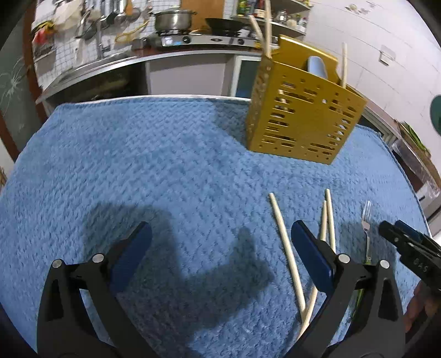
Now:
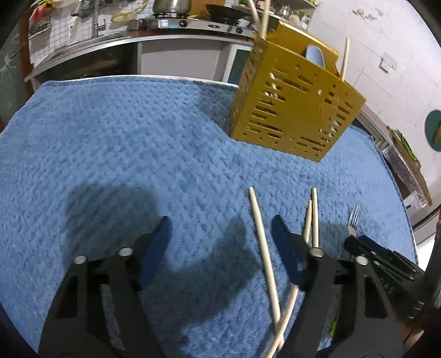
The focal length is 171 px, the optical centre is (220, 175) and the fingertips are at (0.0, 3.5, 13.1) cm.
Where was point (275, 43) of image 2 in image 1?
[280, 62]
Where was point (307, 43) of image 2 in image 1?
[308, 55]
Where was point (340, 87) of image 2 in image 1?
[343, 94]
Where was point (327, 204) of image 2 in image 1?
[340, 203]
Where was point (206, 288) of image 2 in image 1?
[239, 284]
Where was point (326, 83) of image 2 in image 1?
[329, 92]
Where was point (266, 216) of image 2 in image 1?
[286, 218]
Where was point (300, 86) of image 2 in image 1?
[306, 97]
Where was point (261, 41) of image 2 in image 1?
[268, 60]
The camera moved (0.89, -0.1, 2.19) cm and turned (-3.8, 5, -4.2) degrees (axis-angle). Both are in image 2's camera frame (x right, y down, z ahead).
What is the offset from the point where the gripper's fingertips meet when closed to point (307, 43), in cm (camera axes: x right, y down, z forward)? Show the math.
Same point in image 1: (308, 55)
Lens distortion: too large to triangulate
Depth by eye: about 15.8 cm
Right of the camera: about 11.9 cm
Down from the camera: about -18.1 cm
From the fingertips = (right, down, depth) - fingertips = (11.9, -18.1, 15.8) - (0.0, 3.5, 13.1) = (11.9, -21.6, 2.7) cm
Would closing now pinch that exact spot? no
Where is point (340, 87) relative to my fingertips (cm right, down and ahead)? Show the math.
Same point in image 1: (343, 94)
Lens distortion: too large to triangulate
Depth by eye: about 13.9 cm
Right of the camera: about 13.8 cm
Down from the camera: about -10.2 cm
From the fingertips = (right, down, depth) - fingertips = (13.8, -10.2, 13.9) - (0.0, 3.5, 13.1) = (13.8, -13.7, 0.8) cm
Would closing now pinch that exact spot? no
